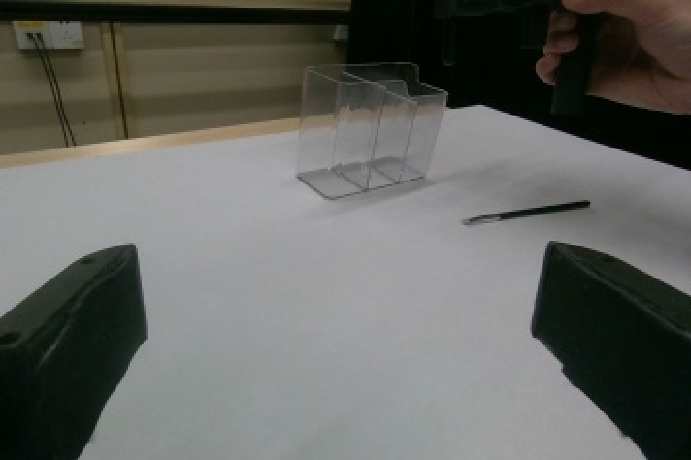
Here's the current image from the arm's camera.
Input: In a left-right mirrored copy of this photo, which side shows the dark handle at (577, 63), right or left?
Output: left
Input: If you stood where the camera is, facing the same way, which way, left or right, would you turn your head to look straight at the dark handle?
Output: right
